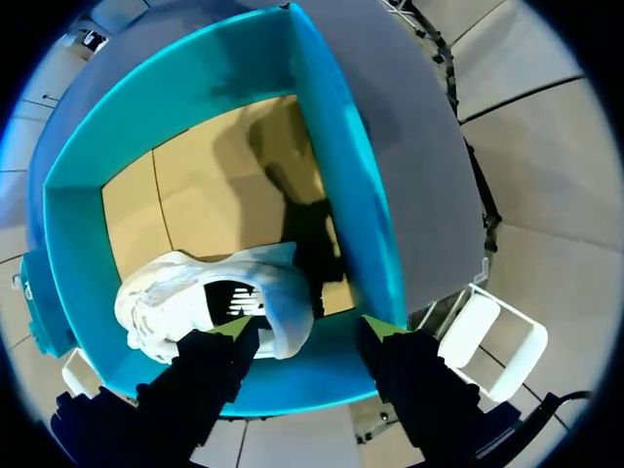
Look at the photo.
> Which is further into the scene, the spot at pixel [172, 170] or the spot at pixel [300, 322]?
spot at pixel [172, 170]
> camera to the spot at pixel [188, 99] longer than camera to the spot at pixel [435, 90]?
No.
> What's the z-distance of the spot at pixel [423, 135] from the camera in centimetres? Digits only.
22.6
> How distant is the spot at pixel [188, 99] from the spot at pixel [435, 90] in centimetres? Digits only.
34.3
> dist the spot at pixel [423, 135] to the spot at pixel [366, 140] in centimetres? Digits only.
20.8
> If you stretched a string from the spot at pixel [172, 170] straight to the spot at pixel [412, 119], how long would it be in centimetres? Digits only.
33.0
